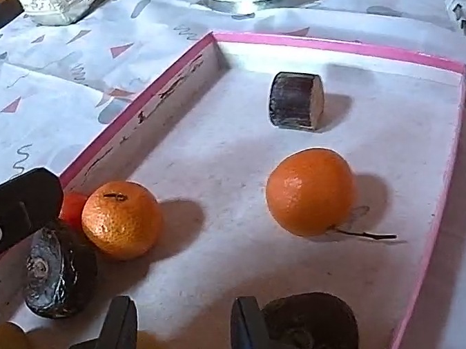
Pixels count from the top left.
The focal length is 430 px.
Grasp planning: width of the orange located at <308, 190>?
3.9 centimeters.
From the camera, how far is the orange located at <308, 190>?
17.0 centimeters.
